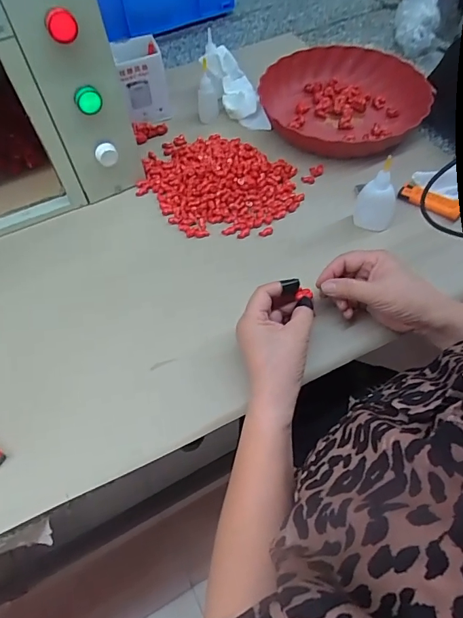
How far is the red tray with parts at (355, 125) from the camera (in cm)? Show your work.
Endpoints: (259, 100), (434, 100)
Real span: about 26.8 cm
Span in the image = 434 - 259 = 175 px
Focal length: about 430 px
Depth = focal length * real span / span in the image = 430 * 26.8 / 175 = 65.9 cm
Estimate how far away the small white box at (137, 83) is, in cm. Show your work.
Endpoints: (133, 37), (156, 122)
Real span: about 13.3 cm
Span in the image = sqrt((156 - 133)^2 + (122 - 37)^2) = 88 px
Depth = focal length * real span / span in the image = 430 * 13.3 / 88 = 65.0 cm
